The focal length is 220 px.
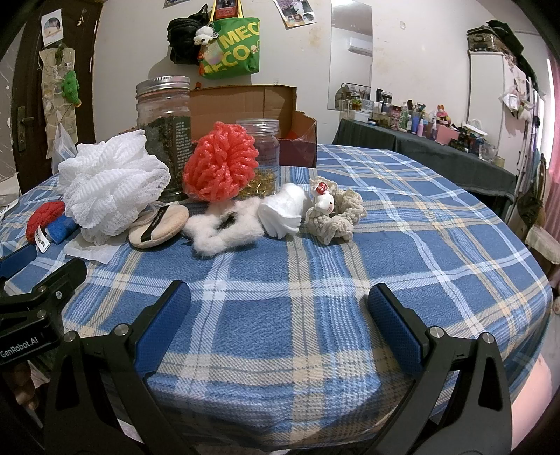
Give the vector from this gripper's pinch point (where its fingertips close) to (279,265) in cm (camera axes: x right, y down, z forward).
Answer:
(0.0, -1.1, 0.0)

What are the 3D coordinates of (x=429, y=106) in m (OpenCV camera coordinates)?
(1.158, -0.891, 1.170)

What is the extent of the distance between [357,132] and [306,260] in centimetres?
108.8

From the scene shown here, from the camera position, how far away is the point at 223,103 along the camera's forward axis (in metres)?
0.47

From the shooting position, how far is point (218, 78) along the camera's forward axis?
1.00m

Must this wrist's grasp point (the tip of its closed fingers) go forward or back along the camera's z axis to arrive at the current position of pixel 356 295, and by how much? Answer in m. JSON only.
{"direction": "back", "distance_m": 0.021}

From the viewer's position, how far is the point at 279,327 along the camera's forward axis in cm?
9.2

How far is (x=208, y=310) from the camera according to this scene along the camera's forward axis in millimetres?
97

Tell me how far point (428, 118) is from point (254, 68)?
3.796 feet

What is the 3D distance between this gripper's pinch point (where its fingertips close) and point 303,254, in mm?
24

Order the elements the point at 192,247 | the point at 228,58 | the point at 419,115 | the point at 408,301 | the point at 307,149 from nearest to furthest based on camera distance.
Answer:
the point at 408,301 → the point at 192,247 → the point at 307,149 → the point at 228,58 → the point at 419,115

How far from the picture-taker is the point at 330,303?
10.4cm

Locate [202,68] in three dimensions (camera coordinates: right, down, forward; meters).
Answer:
(-0.415, -0.849, 0.907)

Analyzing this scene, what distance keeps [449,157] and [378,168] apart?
2.329 feet

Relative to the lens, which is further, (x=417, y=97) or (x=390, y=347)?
(x=417, y=97)

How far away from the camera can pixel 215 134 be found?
0.15 m

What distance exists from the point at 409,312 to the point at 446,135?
1527 mm

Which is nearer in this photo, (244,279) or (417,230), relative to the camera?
(244,279)

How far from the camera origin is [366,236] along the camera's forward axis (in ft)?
0.53

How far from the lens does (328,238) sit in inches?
5.78

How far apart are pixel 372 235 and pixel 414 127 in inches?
54.32

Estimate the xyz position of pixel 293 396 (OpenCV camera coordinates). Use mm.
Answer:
(6, 65, 62)

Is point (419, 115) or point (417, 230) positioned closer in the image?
point (417, 230)

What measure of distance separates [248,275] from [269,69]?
1.36 metres

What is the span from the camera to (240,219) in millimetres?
150

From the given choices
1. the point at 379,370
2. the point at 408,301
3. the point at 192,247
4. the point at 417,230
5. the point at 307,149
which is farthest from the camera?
the point at 307,149

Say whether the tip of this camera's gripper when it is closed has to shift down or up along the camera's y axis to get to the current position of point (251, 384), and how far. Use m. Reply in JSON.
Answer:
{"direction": "down", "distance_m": 0.026}
